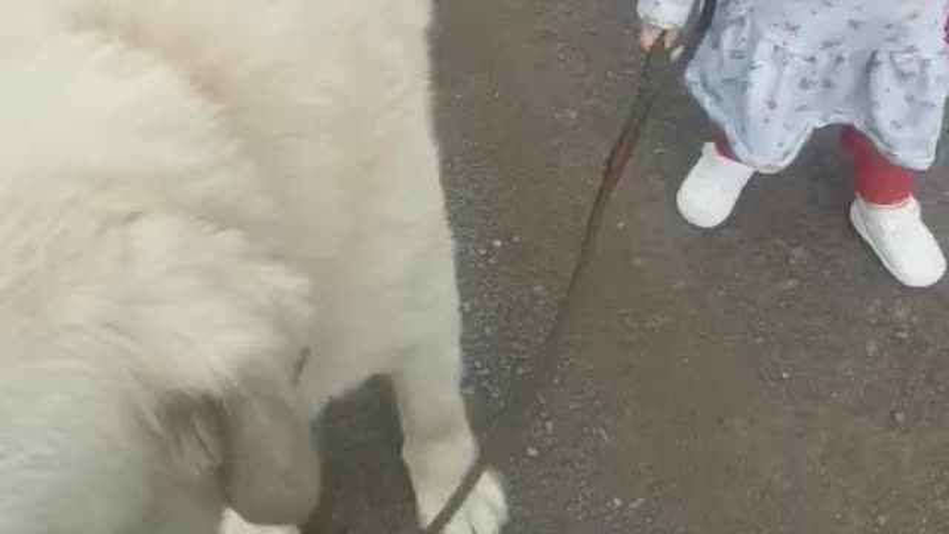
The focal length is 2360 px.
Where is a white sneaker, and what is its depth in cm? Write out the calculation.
Location: (900, 241)
Edge pixels: (857, 199), (940, 278)
Span in pixels = sqrt((940 - 857)^2 + (278 - 199)^2) = 115 px
True span: about 11.5 cm
Depth = focal length * true span / span in pixels = 2360 * 11.5 / 115 = 236.0 cm
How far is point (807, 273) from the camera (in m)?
2.397
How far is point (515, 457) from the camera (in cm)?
229.5
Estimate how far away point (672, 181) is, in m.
2.459
